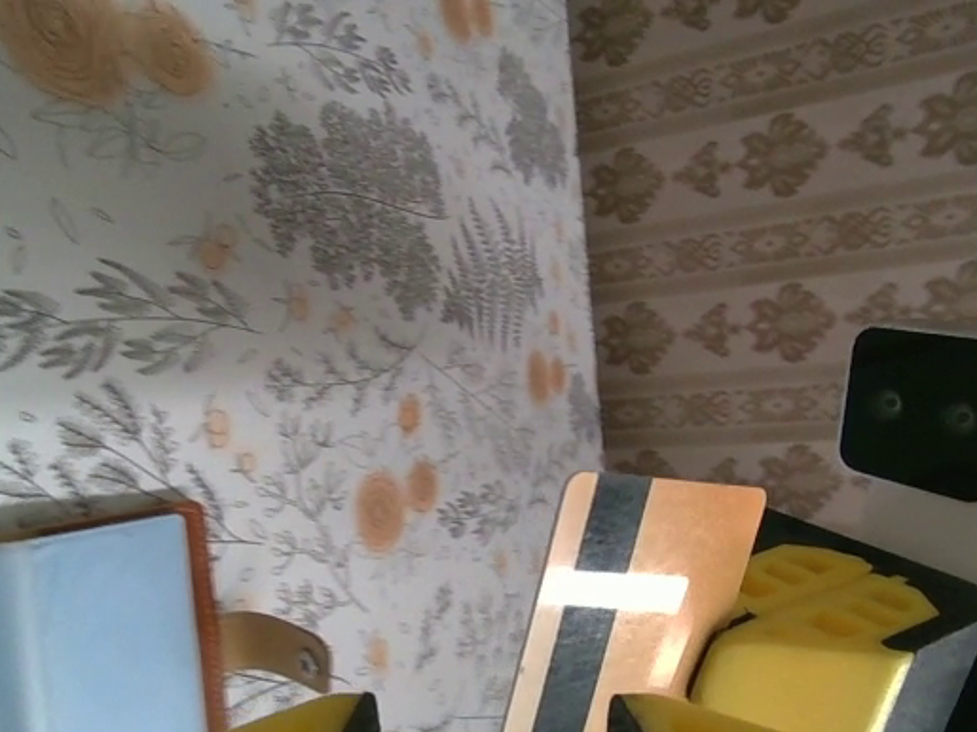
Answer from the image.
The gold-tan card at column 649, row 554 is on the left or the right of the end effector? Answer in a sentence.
For alignment with the gold-tan card at column 649, row 554, the direction of travel is right.
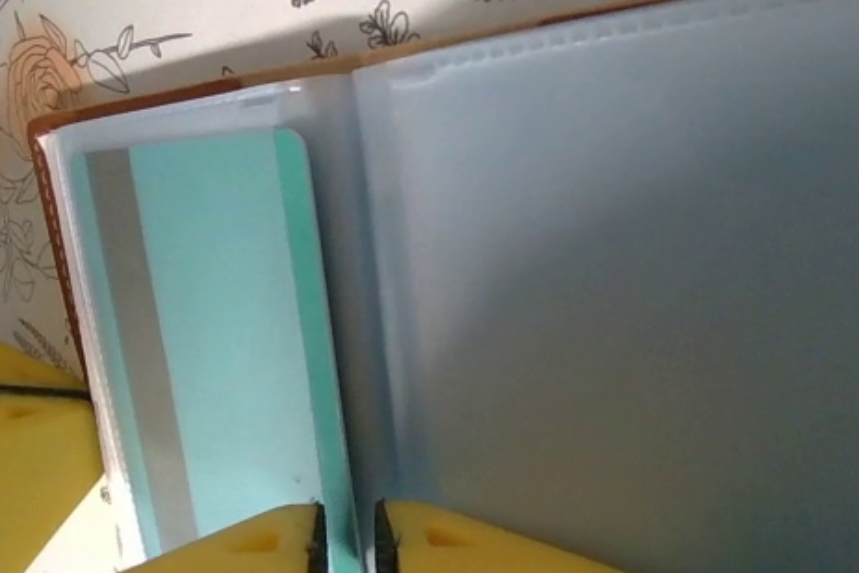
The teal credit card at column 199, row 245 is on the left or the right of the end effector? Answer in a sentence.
For alignment with the teal credit card at column 199, row 245, the direction of travel is left.
